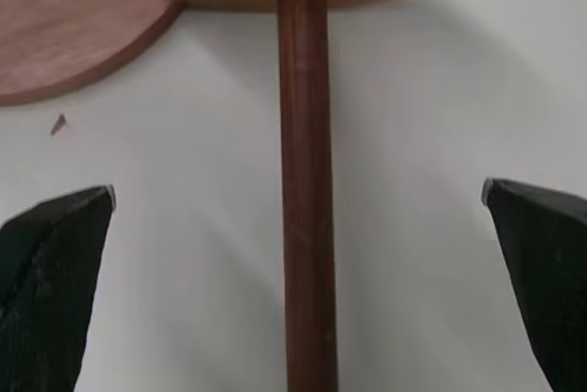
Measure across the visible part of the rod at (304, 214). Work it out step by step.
Physical size ≈ 1.1 cm
Edge pixels: (283, 215), (332, 214)
Apparent size = √((332 − 283)² + (215 − 214)²) = 49 px
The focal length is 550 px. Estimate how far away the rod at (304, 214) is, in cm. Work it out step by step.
Distance = focal length × physical size ÷ apparent size = 550 × 1.1 ÷ 49 = 12.3 cm
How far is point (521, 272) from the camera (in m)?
0.089
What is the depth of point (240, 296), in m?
0.156
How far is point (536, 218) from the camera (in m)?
0.084
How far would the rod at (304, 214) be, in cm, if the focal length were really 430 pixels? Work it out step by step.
Distance = focal length × physical size ÷ apparent size = 430 × 1.1 ÷ 49 = 9.7 cm
